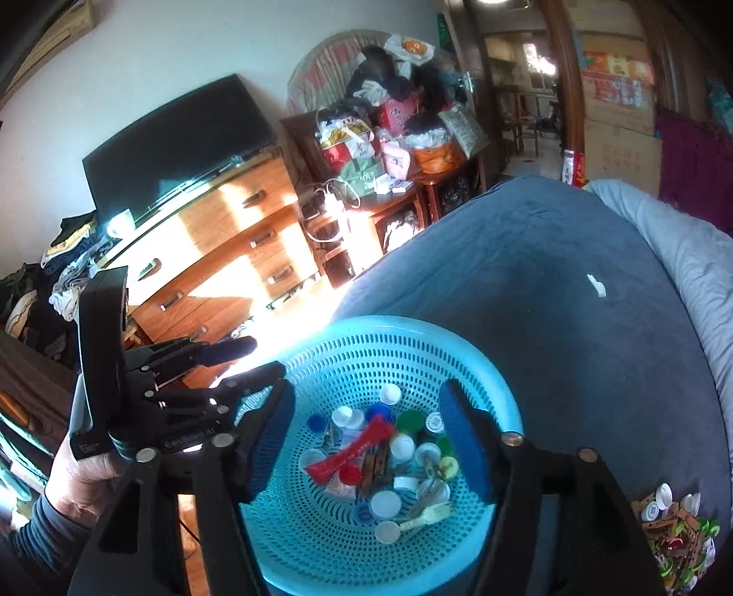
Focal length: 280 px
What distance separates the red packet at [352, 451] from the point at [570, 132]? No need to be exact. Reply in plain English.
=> approx 191 centimetres
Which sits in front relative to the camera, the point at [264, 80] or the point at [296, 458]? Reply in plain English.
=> Should be the point at [296, 458].
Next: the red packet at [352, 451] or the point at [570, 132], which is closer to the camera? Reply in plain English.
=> The red packet at [352, 451] is the nearer one.
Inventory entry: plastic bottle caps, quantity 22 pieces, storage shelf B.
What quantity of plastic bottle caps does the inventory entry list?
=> The entry lists 22 pieces.
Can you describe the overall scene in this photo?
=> This is a cluttered room in a home, with sunlight falling across a wooden chest of drawers and a bed with a dark blue-grey cover. Bags and clothes are piled up in the background, and cardboard boxes stand near a doorway. In the foreground, black grippers are positioned around a container of small mixed items.
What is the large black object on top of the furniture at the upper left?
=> It is a flat-screen television.
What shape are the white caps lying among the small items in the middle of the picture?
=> The white caps are round.
